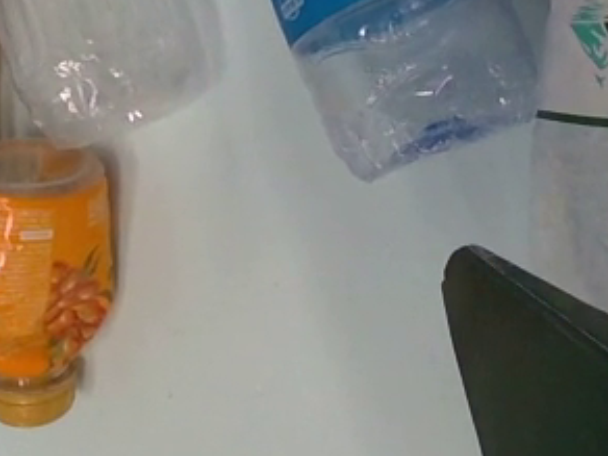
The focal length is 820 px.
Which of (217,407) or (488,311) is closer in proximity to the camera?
(488,311)

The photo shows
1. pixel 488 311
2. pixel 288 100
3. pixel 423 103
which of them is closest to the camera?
pixel 488 311

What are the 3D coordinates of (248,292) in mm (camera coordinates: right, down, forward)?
(-22, 25, 319)

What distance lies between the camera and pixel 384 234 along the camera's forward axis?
289 millimetres

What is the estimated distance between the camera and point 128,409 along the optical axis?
0.361m

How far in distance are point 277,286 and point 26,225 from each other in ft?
0.321

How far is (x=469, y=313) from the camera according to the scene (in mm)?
142

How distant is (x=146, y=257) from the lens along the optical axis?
340 mm

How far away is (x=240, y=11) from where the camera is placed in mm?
296

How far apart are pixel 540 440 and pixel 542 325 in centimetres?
1.6

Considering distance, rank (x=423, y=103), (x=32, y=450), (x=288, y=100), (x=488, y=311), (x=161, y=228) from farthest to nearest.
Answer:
1. (x=32, y=450)
2. (x=161, y=228)
3. (x=288, y=100)
4. (x=423, y=103)
5. (x=488, y=311)

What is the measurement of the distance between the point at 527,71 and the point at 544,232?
0.042 metres

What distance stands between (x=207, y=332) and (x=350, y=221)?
8.1 cm

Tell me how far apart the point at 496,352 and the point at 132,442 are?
0.269m

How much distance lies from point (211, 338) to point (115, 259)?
0.056m

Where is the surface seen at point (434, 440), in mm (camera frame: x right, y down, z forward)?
(44, 74, 296)

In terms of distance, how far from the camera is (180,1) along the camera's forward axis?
30.7cm

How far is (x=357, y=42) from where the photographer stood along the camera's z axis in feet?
0.712

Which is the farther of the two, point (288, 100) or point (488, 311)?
point (288, 100)

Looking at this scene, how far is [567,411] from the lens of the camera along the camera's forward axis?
4.07 inches

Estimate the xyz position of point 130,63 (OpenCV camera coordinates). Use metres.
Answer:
(-0.070, -0.066, 0.317)

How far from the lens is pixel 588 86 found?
19.4 centimetres

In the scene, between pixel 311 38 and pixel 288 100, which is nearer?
pixel 311 38
